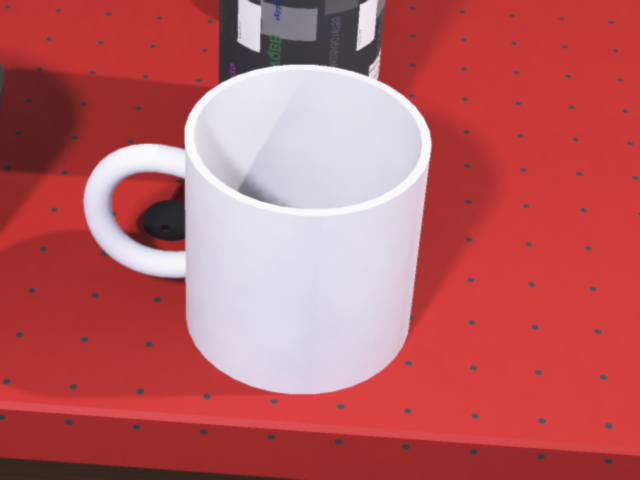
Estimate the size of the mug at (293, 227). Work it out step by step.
True size ≈ 12.0 cm
Edges: (84, 202), (418, 243)
Size in pixels = √((418 − 84)² + (243 − 202)²) = 337 px
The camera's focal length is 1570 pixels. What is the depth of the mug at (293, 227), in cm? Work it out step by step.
Depth = focal length × true size ÷ size in pixels = 1570 × 12.0 ÷ 337 = 55.9 cm
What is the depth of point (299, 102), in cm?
57.9
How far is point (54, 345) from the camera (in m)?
0.58
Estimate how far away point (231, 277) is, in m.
0.54
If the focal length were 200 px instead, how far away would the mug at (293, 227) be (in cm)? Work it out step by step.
Depth = focal length × true size ÷ size in pixels = 200 × 12.0 ÷ 337 = 7.1 cm
